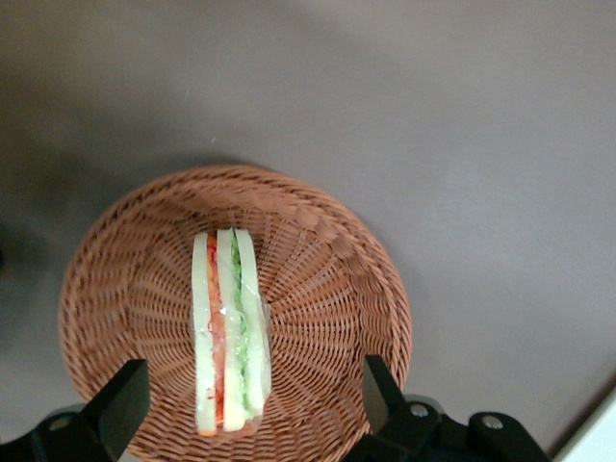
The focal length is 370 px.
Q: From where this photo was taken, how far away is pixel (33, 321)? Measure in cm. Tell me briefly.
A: Roughly 36.6 centimeters from the viewpoint.
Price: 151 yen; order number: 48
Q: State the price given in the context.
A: 151 yen
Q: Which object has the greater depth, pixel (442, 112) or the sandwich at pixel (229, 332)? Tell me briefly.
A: Pixel (442, 112).
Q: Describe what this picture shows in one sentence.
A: A wrapped sandwich with red and green fillings lies in a round brown woven basket on a grey surface, with two black gripper fingers at the bottom edge.
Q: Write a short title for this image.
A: Sandwich in a Woven Basket
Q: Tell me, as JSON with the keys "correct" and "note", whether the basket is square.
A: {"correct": false, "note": "The basket is round, not square."}
